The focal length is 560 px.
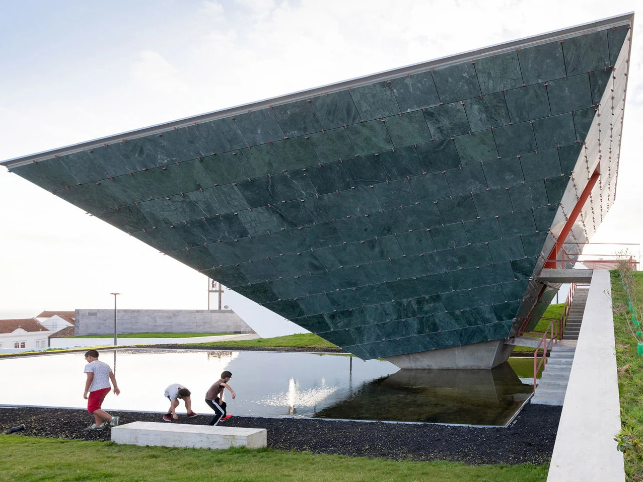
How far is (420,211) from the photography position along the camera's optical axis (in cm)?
1340

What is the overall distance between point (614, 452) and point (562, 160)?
32.2 feet

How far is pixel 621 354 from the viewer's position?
293 inches

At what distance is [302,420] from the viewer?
10043mm

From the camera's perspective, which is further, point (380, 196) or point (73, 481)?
point (380, 196)

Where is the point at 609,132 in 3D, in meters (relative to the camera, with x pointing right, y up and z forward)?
(6.99, 2.65, 13.59)

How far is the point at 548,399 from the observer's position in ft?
36.8

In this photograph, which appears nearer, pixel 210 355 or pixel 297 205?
pixel 297 205

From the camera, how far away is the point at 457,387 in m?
14.5

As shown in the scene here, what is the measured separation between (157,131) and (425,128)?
230 inches

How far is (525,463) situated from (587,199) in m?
13.4

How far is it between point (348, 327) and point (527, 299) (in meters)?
5.27

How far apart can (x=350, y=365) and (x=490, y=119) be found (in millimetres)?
11260

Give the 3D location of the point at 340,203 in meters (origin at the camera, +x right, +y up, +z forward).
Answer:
(0.44, 0.91, 13.26)

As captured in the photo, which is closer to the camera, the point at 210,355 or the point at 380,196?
the point at 380,196

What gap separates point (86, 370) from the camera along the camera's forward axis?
9.48 metres

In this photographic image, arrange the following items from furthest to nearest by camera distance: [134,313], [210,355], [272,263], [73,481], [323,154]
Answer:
[134,313], [210,355], [272,263], [323,154], [73,481]

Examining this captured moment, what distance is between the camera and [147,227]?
14.3m

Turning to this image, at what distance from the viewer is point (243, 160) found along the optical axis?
495 inches

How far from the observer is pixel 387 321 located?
52.7 ft

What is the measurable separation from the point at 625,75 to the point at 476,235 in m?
4.73

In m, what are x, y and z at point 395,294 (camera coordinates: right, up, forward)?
(2.01, -1.47, 15.23)

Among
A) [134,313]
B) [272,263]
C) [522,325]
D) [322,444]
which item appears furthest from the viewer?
[134,313]
